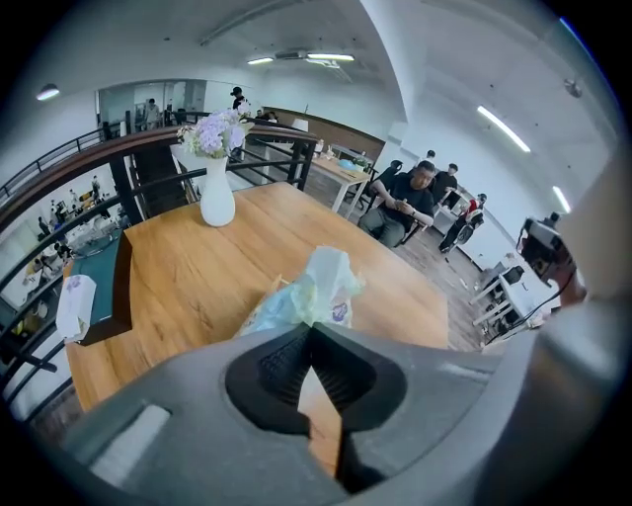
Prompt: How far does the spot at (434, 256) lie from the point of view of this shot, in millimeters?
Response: 2687 millimeters or so.

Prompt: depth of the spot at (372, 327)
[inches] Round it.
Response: It's 14 inches away.

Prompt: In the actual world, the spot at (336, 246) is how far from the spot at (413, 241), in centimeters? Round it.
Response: About 303 centimeters, straight-line.

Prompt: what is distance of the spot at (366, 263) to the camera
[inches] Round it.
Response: I'd say 21 inches.

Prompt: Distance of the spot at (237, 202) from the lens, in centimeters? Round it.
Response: Looks like 55 centimeters.

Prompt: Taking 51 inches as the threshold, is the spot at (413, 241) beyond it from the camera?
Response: Yes.

